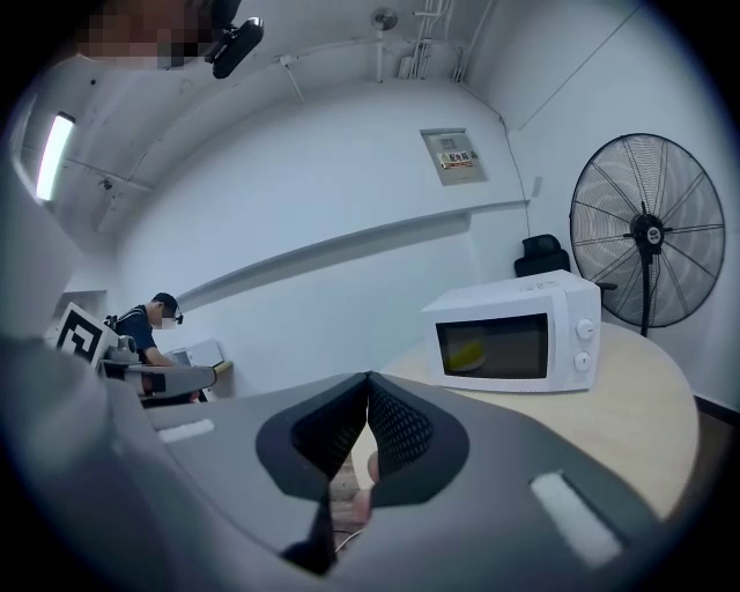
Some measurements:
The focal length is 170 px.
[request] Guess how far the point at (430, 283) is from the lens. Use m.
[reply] 1.319 meters
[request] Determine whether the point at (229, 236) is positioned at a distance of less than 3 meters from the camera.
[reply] yes
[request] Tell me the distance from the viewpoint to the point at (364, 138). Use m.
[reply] 1.137 meters
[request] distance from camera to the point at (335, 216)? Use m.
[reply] 1.163 meters
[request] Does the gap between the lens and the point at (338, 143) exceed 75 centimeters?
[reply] yes
